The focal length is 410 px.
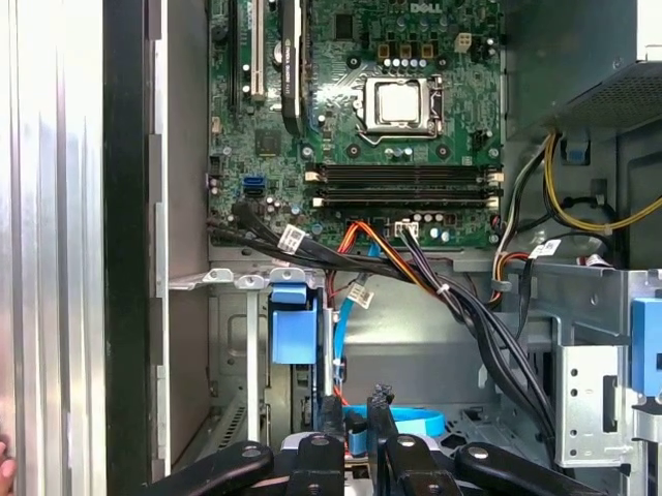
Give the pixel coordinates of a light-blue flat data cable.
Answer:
(410, 422)

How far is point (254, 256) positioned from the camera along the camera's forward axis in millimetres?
352

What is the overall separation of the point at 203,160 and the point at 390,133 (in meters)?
0.155

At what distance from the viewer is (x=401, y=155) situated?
0.343m

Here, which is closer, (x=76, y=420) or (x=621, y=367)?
(x=621, y=367)

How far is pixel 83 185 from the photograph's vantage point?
353 millimetres

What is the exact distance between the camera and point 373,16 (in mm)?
343

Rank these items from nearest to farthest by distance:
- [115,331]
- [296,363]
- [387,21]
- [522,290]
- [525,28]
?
[115,331]
[296,363]
[522,290]
[525,28]
[387,21]

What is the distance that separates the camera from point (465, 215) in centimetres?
34.7

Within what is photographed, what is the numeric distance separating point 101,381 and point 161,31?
299 mm

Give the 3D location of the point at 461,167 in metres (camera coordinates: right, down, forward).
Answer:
(0.108, -0.070, 0.339)

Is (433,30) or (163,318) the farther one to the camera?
(433,30)

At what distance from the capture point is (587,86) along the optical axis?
24.5 cm

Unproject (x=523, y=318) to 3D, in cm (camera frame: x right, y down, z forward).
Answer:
(13.3, 4.6, 28.0)

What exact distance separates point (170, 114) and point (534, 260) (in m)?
0.258

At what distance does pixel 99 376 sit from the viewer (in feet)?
1.165

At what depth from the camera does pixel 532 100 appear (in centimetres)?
31.2

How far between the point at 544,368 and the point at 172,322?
1.004 feet
